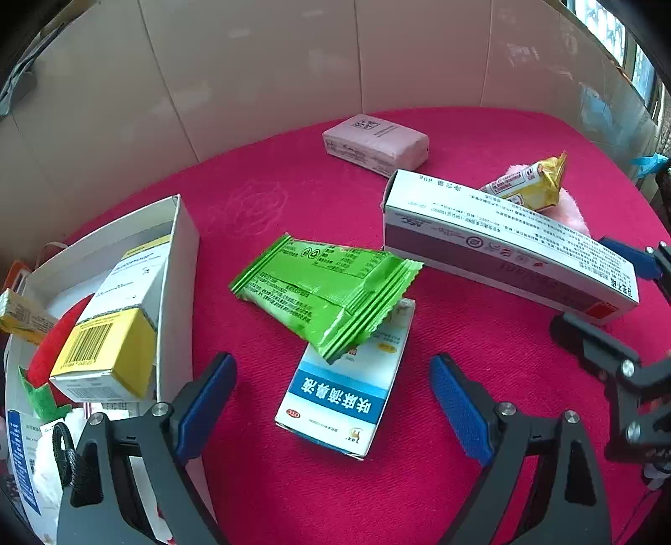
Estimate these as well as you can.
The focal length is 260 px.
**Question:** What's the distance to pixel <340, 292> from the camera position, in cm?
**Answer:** Somewhere near 8.9 cm.

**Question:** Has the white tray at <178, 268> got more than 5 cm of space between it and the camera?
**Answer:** Yes

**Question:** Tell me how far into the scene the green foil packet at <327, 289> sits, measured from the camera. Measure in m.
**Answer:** I'd estimate 0.093 m.

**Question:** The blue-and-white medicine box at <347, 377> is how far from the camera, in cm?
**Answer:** Approximately 8.8 cm.

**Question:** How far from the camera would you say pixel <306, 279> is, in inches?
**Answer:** 4.1 in from the camera.

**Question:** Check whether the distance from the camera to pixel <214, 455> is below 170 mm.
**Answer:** Yes

